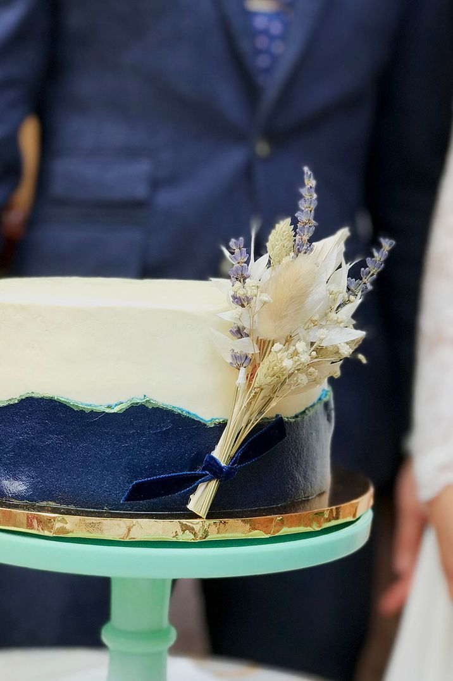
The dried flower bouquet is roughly 7.9 centimeters across.
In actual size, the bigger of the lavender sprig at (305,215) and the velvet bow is the velvet bow.
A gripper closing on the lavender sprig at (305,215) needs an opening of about 0.8 centimeters.
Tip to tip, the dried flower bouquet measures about 17.2 centimeters.
